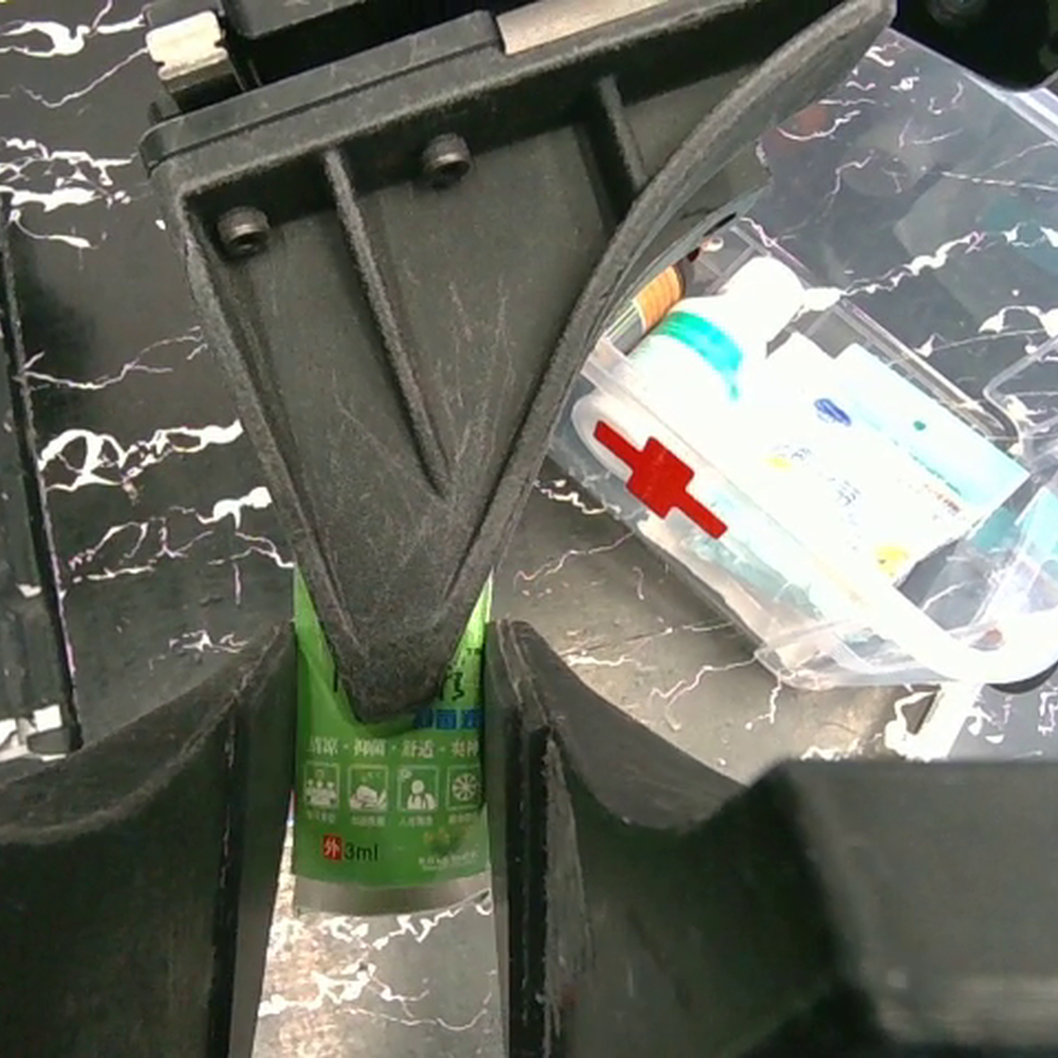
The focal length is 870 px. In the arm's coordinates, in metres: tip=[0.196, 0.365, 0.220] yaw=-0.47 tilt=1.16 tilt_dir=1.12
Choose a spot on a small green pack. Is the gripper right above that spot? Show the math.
Small green pack: at (395, 805)
Going straight down, the gripper lands at: (393, 634)
Gap right in the image: about 0.001 m
Gap up in the image: about -0.029 m
Image right, in the arm's axes = (cos(yaw), sin(yaw)) = (cos(-0.47), sin(-0.47)) = (0.892, -0.453)
Image up, in the arm's axes = (-sin(yaw), cos(yaw)) = (0.453, 0.892)
Move = gap right * image right + gap up * image up = 0.001 * (0.892, -0.453) + (-0.029) * (0.453, 0.892) = (-0.012, -0.026) m
Goal = tip + move = (0.196, 0.365) + (-0.012, -0.026) = (0.184, 0.339) m
Distance to move = sqrt((-0.012)^2 + (-0.026)^2) = 0.029 m
Lined up (within 0.02 m)? 0.029 >= 0.02, so no
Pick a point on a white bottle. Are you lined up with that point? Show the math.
White bottle: at (704, 364)
Going straight down, the gripper lands at: (393, 634)
Gap right in the image: about 0.106 m
Gap up in the image: about 0.125 m
Image right, in the arm's axes = (cos(yaw), sin(yaw)) = (cos(-0.47), sin(-0.47)) = (0.892, -0.453)
Image up, in the arm's axes = (-sin(yaw), cos(yaw)) = (0.453, 0.892)
Move = gap right * image right + gap up * image up = 0.106 * (0.892, -0.453) + 0.125 * (0.453, 0.892) = (0.151, 0.063) m
Goal = tip + move = (0.196, 0.365) + (0.151, 0.063) = (0.347, 0.428) m
Distance to move = sqrt(0.151^2 + 0.063^2) = 0.164 m
Lined up (within 0.02 m)? 0.164 >= 0.02, so no
